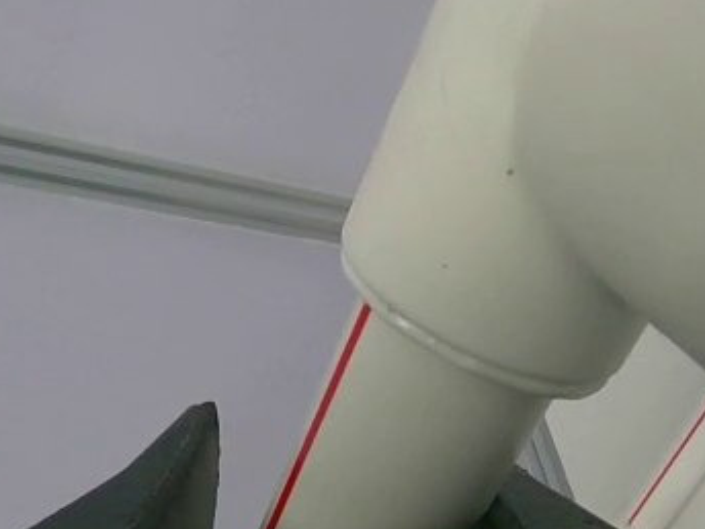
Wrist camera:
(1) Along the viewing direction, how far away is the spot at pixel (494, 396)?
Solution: The range from the camera to the spot at pixel (494, 396) is 8.7 centimeters.
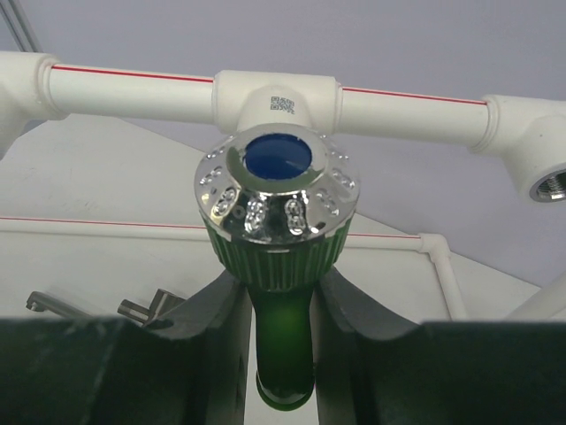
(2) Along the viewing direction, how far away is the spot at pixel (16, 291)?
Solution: The range from the camera to the spot at pixel (16, 291) is 49.6 centimeters.
